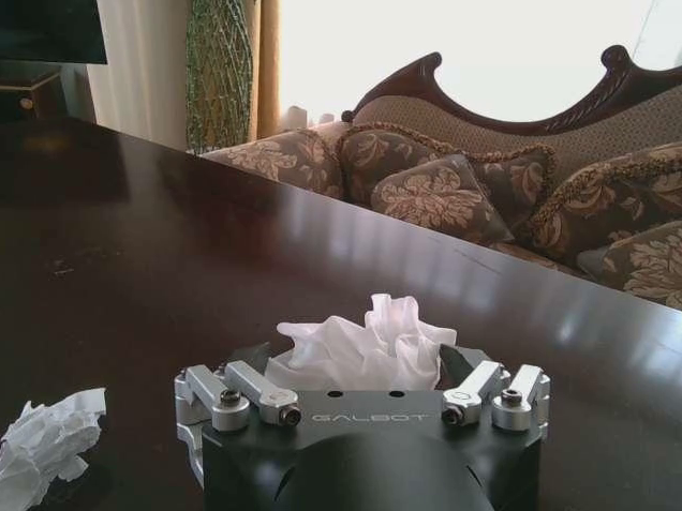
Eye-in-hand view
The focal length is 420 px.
Q1. the spot at pixel (x=576, y=255) further from lens than the spot at pixel (x=262, y=65)
A1. No.

Q2. How long would a straight line from the spot at pixel (x=423, y=99) to the spot at pixel (x=651, y=54) be in feet? A rough figure will do.
A2. 3 feet.

Q3. Which one's nearer, the spot at pixel (x=272, y=120) or the spot at pixel (x=423, y=99)?
A3. The spot at pixel (x=423, y=99).

Q4. Please identify which of the spot at pixel (x=587, y=118) and the spot at pixel (x=60, y=92) is nearest the camera.
A4. The spot at pixel (x=587, y=118).

Q5. How far does the camera sit from the spot at pixel (x=651, y=54) in feet? A rough figure will do.
A5. 5 feet.

